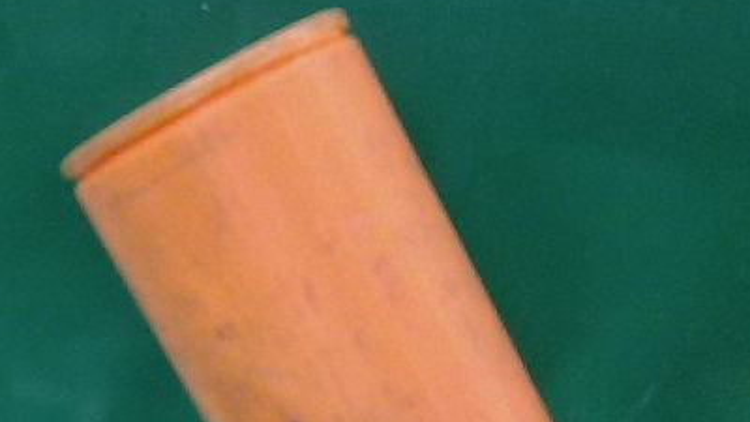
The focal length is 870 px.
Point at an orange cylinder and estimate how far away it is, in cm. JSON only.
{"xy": [263, 209], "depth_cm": 12.1}
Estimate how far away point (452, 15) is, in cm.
14.0
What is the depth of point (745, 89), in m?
0.141
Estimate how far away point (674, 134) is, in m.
0.142
